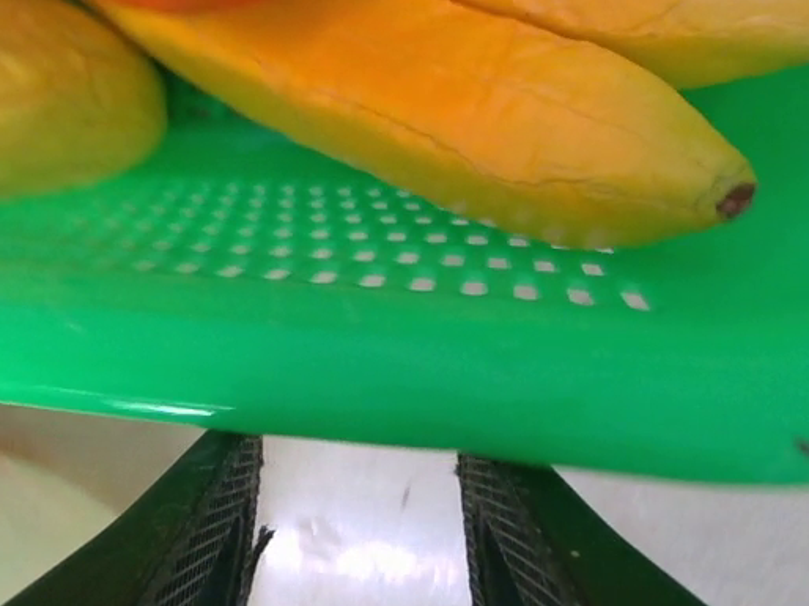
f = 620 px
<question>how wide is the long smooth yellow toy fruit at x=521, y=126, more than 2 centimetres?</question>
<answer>yes</answer>
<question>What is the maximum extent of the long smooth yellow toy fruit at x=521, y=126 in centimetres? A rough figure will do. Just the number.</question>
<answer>11</answer>
